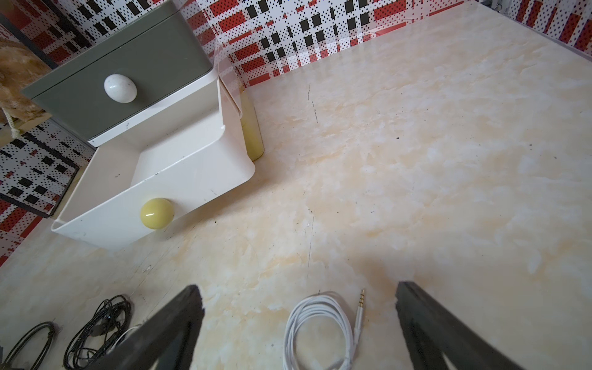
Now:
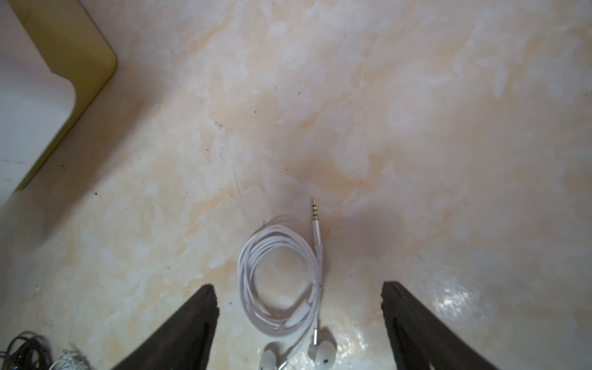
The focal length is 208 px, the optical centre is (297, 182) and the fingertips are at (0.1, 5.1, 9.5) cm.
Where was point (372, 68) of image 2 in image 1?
[429, 215]
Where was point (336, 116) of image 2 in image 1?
[395, 237]
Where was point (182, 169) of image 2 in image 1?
[276, 229]
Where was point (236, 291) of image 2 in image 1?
[281, 338]
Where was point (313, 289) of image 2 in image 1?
[345, 361]
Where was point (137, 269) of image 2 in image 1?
[217, 284]
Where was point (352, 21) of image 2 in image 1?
[420, 181]
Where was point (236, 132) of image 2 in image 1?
[320, 220]
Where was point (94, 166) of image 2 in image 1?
[223, 205]
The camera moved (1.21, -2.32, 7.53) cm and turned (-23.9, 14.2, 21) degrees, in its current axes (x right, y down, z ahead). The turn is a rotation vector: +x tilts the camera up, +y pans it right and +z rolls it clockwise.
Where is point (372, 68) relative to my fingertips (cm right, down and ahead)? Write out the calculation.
Match in image 1: (429, 215)
Lens distortion: small, but non-square pixels can throw off triangulation
Estimated depth ≈ 15.5 cm
Right of the camera ≈ 5.6 cm
Down from the camera ≈ -7.9 cm
Offset = (right, down, depth) - fingertips = (5.6, -7.9, 15.5) - (0.1, 5.1, 9.5) = (5.5, -13.0, 6.0) cm
If I closed now, would that point be between the fingertips? no
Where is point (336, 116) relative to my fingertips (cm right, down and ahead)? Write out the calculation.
Match in image 1: (395, 237)
Lens distortion: small
With the camera's turn undone = (395, 237) rotated by (23.9, -14.2, -21) degrees = (335, 122)
Parallax in y = 122 - 116 = 6 px, too small to triangulate
Estimated depth ≈ 15.7 cm
Right of the camera ≈ 2.9 cm
Down from the camera ≈ -4.6 cm
Offset = (right, down, depth) - fingertips = (2.9, -4.6, 15.7) - (0.1, 5.1, 9.5) = (2.8, -9.7, 6.2) cm
If I closed now, would that point be between the fingertips? no
